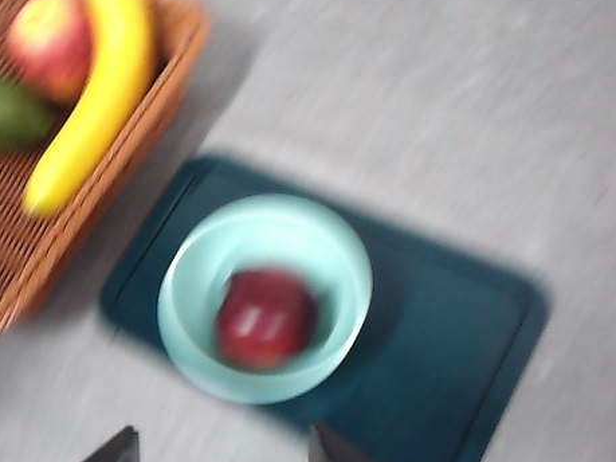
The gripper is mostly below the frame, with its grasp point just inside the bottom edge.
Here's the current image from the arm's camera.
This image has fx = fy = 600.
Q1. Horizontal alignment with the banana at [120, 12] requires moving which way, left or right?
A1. Left.

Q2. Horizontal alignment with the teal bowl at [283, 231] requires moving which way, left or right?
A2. Right.

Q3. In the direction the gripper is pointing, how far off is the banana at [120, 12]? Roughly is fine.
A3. Roughly 37 cm.

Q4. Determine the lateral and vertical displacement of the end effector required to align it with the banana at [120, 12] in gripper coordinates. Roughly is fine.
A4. The gripper should go 7 cm to the left and 11 cm up.

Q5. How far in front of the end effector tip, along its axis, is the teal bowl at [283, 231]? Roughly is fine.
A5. About 27 cm, forward only.

